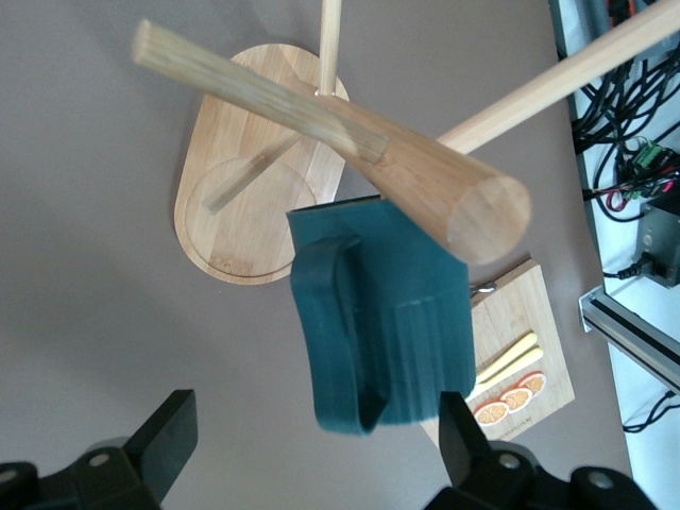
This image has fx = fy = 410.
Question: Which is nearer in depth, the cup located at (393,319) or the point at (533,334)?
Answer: the cup located at (393,319)

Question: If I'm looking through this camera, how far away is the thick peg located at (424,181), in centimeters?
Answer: roughly 11 cm

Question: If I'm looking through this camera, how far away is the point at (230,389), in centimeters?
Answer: roughly 48 cm

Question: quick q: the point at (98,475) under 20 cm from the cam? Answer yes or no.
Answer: yes

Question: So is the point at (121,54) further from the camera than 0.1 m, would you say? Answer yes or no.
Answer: yes

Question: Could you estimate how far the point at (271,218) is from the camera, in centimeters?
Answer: roughly 39 cm

